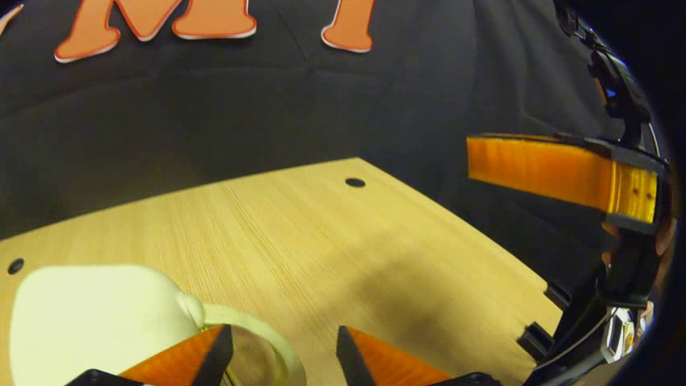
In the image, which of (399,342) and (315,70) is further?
(315,70)

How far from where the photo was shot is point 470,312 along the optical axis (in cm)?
31.4

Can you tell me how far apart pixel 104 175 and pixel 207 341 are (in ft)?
1.60

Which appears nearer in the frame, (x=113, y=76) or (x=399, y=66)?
(x=113, y=76)

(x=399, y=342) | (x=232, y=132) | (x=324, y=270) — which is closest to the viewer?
(x=399, y=342)

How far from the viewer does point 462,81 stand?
0.78 metres

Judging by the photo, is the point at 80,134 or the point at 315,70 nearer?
the point at 80,134

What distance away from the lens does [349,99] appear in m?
0.63

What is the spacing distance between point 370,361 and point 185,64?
517 millimetres

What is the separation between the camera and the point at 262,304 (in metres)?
0.28

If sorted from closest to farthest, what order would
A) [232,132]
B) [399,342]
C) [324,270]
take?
[399,342], [324,270], [232,132]

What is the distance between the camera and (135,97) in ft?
1.02

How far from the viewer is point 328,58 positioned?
0.51 m

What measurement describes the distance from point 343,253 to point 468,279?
22.4cm

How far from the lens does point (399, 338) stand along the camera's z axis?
0.26 metres

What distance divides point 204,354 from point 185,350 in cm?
1.0

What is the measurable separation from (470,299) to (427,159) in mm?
692

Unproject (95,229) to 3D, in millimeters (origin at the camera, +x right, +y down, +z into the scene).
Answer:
(-483, 69, 324)

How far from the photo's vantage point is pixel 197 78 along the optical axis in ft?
1.22

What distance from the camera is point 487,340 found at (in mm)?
267

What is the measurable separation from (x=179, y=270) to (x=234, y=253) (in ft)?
0.30

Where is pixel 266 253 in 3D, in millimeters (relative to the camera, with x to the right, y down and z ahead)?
(-115, 104, 368)

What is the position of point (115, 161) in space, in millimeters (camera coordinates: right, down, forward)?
(-429, -88, 345)
